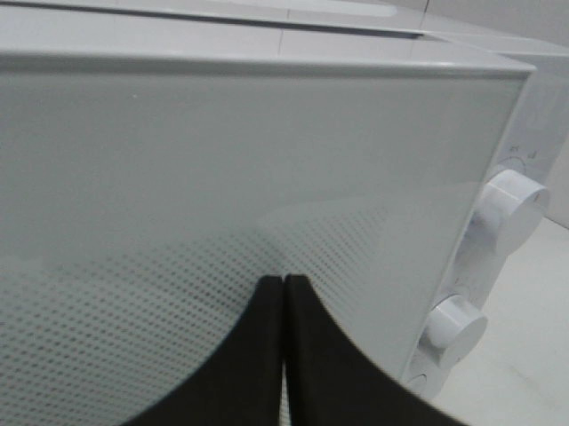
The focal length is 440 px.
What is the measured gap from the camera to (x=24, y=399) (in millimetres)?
99

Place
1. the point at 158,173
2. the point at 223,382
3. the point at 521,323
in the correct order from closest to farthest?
1. the point at 223,382
2. the point at 158,173
3. the point at 521,323

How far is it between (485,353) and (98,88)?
15.13 inches

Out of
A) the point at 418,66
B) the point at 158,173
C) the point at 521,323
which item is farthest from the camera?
the point at 521,323

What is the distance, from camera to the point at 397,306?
0.543 feet

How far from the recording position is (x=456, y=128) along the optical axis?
5.24 inches

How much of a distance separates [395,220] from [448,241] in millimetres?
35

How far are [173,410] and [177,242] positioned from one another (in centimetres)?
4.5

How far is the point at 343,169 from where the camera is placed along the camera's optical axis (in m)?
0.117

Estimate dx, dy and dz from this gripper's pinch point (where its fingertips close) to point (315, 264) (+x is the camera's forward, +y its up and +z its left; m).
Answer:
(0.008, 0.011, -0.010)

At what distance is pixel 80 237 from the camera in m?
0.089

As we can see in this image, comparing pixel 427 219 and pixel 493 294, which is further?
pixel 493 294

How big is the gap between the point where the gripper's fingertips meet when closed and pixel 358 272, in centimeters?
3.3

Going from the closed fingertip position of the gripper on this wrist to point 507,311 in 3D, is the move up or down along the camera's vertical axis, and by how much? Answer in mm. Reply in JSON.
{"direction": "down", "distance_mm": 80}

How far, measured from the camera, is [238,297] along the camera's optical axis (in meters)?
0.119

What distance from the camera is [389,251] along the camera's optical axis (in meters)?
0.145

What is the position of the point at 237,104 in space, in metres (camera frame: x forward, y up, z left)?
(0.094, 0.019, 0.010)

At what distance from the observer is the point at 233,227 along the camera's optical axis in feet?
0.352

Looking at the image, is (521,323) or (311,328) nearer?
(311,328)

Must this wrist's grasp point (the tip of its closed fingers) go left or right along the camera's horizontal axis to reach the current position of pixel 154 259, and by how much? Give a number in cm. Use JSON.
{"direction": "left", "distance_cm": 2.9}

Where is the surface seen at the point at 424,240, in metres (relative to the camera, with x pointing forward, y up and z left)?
(0.153, -0.016, -0.049)

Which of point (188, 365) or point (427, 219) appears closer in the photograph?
point (188, 365)

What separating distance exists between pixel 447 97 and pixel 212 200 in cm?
7.3

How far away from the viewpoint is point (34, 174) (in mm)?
80

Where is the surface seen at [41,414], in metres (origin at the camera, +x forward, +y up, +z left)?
(0.102, -0.051, 0.056)

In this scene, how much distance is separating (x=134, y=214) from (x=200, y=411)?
46 millimetres

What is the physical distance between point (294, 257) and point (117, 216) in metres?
0.051
